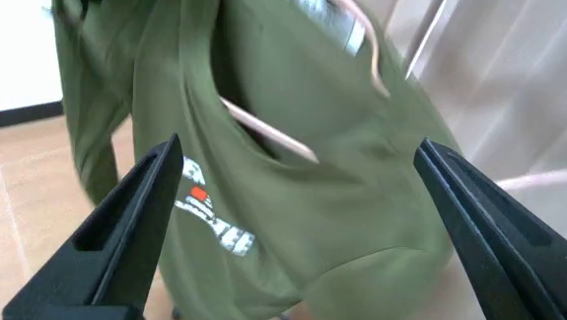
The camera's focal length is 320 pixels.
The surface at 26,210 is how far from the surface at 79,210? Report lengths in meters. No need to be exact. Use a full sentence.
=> The vector from the surface at 79,210 to the surface at 26,210 has a length of 0.18 metres.
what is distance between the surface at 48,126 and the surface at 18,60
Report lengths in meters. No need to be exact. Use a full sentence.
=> Going straight from the surface at 48,126 to the surface at 18,60 covers 0.29 metres.
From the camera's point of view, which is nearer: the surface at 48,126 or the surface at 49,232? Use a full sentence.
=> Of the surface at 48,126 and the surface at 49,232, the camera is closer to the surface at 49,232.
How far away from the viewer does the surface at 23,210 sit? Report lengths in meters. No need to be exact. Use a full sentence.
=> In this image, the depth of the surface at 23,210 is roughly 1.11 metres.
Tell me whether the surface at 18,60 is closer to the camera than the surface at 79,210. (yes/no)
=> no
